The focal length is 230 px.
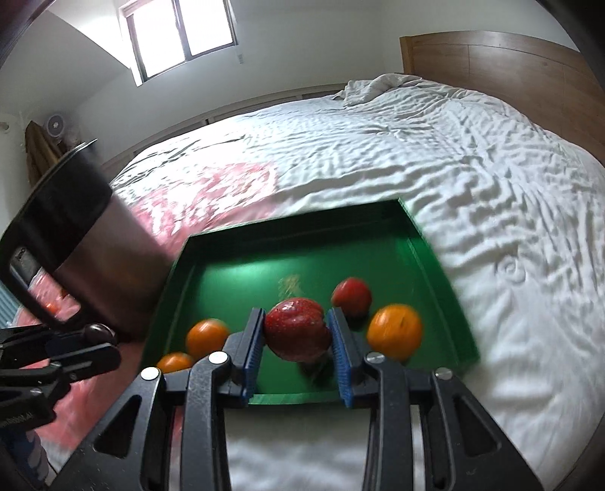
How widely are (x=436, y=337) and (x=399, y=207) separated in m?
0.168

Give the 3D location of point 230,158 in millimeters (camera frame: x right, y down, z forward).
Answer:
(-184, -266, 600)

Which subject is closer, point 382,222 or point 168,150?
point 382,222

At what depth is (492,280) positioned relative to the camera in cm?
18.5

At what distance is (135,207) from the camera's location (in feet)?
1.690

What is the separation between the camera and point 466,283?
0.196 m

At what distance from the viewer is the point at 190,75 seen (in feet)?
4.454

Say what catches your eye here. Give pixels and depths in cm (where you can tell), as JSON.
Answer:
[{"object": "dark steel jug", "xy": [87, 242]}, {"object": "wooden headboard", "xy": [503, 64]}, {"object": "red fruit", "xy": [352, 297], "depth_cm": 19.5}, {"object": "green tray", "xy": [439, 272], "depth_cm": 19.1}, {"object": "red apple", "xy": [297, 332], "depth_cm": 10.1}]

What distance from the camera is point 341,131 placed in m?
0.585

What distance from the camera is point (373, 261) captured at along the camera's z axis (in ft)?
0.835

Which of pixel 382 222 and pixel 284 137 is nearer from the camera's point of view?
pixel 382 222

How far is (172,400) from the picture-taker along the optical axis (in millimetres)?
62

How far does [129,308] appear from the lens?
0.712 feet

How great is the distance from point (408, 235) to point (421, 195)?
0.096 m

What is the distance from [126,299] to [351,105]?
1.127 m

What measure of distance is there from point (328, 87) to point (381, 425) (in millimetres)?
2114

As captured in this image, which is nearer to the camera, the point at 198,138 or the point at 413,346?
the point at 413,346

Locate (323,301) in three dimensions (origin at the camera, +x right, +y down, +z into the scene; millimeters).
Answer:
(28, 49, 229)
